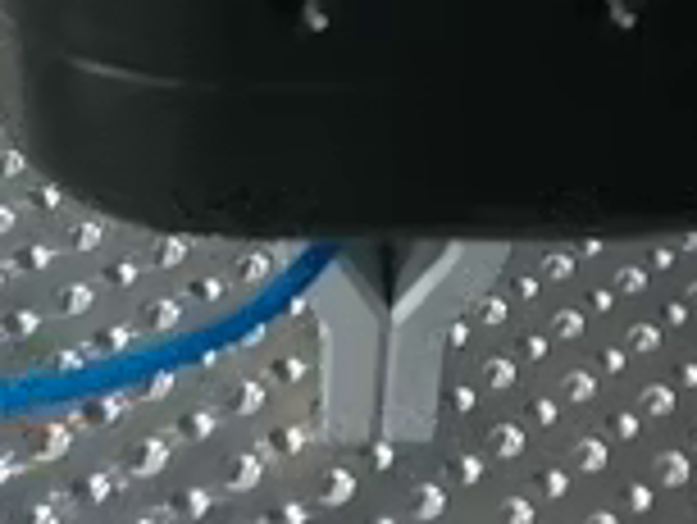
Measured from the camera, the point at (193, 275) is 32 centimeters away.
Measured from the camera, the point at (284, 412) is 30 centimeters away.
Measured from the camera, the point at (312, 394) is 30 centimeters away.
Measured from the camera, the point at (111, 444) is 28 centimeters away.
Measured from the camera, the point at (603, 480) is 31 centimeters away.
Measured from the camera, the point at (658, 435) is 32 centimeters away.
